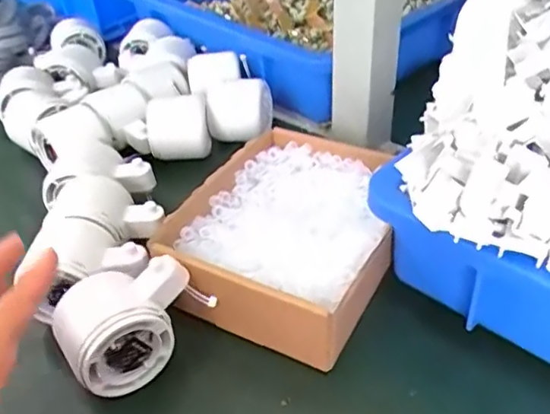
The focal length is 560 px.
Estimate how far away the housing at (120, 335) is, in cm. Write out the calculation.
Opposite edges: (117, 271), (117, 397)
Real span ≈ 7.6 cm
Apparent span = 397 - 271 = 126 px
Depth = focal length · real span / apparent span = 560 · 7.6 / 126 = 33.8 cm
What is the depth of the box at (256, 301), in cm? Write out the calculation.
Opposite edges: (166, 218), (366, 309)
Real span ≈ 15.8 cm
Apparent span = √((366 - 166)² + (309 - 218)²) = 220 px
Depth = focal length · real span / apparent span = 560 · 15.8 / 220 = 40.2 cm
